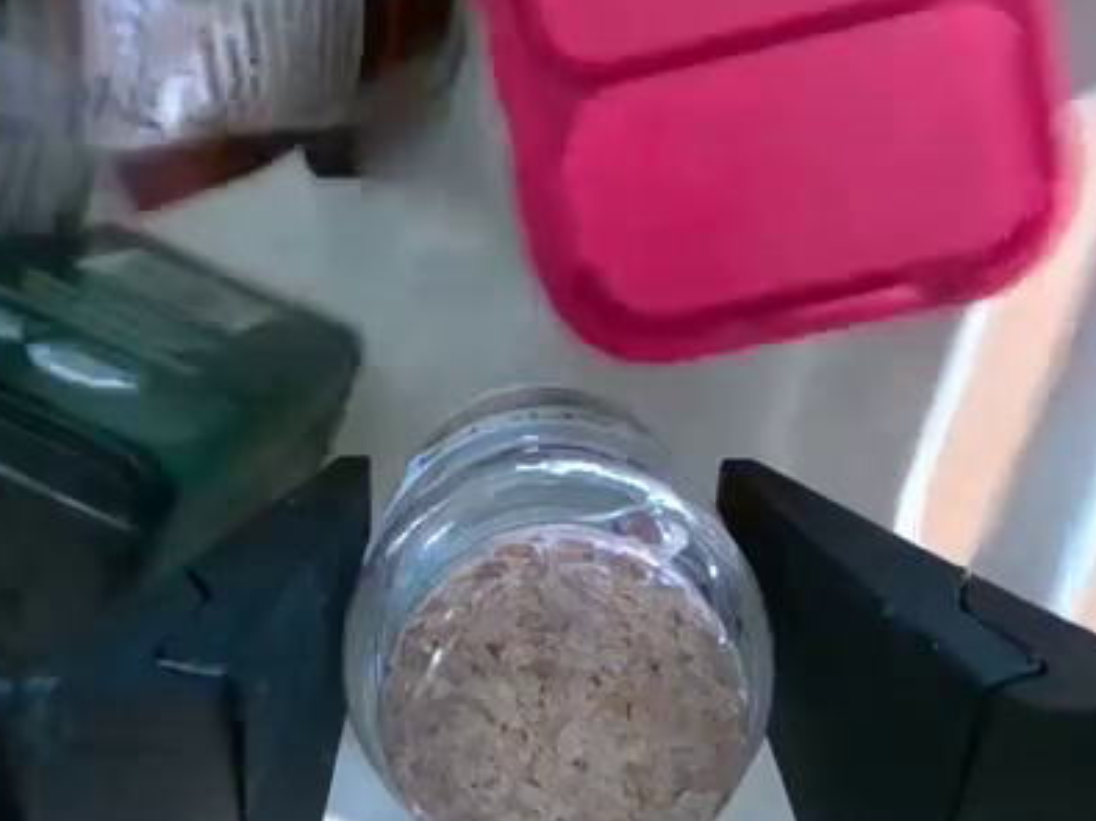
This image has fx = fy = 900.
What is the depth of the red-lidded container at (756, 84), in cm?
8.0
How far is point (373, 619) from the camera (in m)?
0.080
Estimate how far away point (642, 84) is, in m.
0.079
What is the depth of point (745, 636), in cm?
7.8
